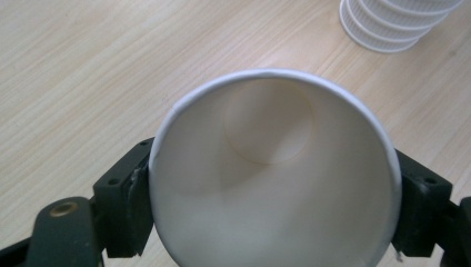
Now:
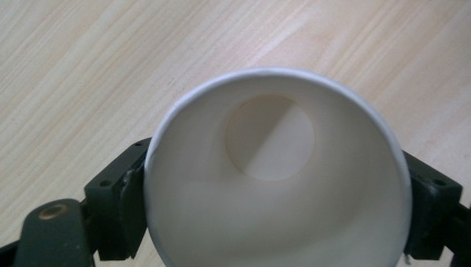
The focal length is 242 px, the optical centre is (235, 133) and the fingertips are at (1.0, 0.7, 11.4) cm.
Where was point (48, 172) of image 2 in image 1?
[39, 172]
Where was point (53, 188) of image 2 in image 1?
[41, 187]
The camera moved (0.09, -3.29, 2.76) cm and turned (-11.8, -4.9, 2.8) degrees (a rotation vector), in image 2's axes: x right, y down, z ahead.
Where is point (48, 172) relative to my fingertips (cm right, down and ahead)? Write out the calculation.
Match in image 1: (39, 172)
Lens distortion: small
Without the rotation = (39, 172) rotated by (11.8, 4.9, -2.8) degrees = (74, 129)
Parallax in y = 129 - 172 = -43 px
Pixels from centre = 129 - 133 = -4 px
Depth = (focal length * move down - pixels from centre * move ahead) / parallax = (242 * (-3.29) - (-4) * 2.76) / (-43) = (-796.18 - (-11.04)) / (-43) = -785.14 / (-43) = 18.3 cm
Right of the camera: about -14.3 cm
Down from the camera: about 3.0 cm
From the fingertips = (right, down, depth) - fingertips = (-14.3, 3.0, 18.3) - (1.0, 0.7, 11.4) = (-15.3, 2.3, 6.9) cm
Between the fingers? no
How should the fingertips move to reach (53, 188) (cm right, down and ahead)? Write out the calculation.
Match in image 1: (41, 187)
Lens distortion: small
Without the rotation = (41, 187) rotated by (11.8, 4.9, -2.8) degrees = (79, 143)
Parallax in y = 143 - 188 = -45 px
Pixels from centre = 143 - 133 = 10 px
Depth = (focal length * move down - pixels from centre * move ahead) / parallax = (242 * (-3.29) - 10 * 2.76) / (-45) = (-796.18 - 27.6) / (-45) = -823.78 / (-45) = 18.3 cm
Right of the camera = (x - centre x) * depth / focal length = (53 - 235) * 18.3 / 242 = -13.8 cm
Down from the camera = (y - centre y) * depth / focal length = (188 - 133) * 18.3 / 242 = 4.2 cm
From the fingertips = (right, down, depth) - fingertips = (-13.8, 4.2, 18.3) - (1.0, 0.7, 11.4) = (-14.8, 3.5, 6.9) cm
Between the fingers? no
